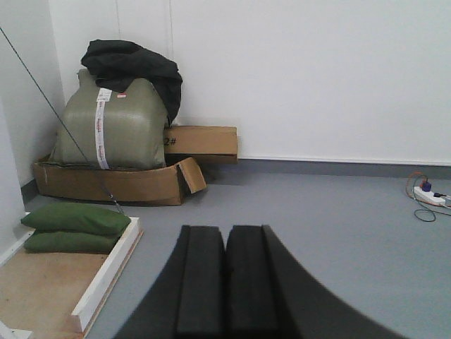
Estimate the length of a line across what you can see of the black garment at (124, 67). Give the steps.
Physical size ≈ 60.5 cm
Endpoints: (88, 48), (180, 97)
Size in the image = √((180 − 88)² + (97 − 48)²) = 104 px
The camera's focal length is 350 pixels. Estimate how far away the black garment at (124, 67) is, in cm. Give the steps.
Depth = focal length × physical size ÷ size in the image = 350 × 60.5 ÷ 104 = 203.6 cm
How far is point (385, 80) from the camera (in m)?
2.222
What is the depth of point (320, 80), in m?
2.258
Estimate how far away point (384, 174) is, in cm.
242.9
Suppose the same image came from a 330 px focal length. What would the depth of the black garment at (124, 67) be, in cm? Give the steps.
Depth = focal length × physical size ÷ size in the image = 330 × 60.5 ÷ 104 = 192.0 cm
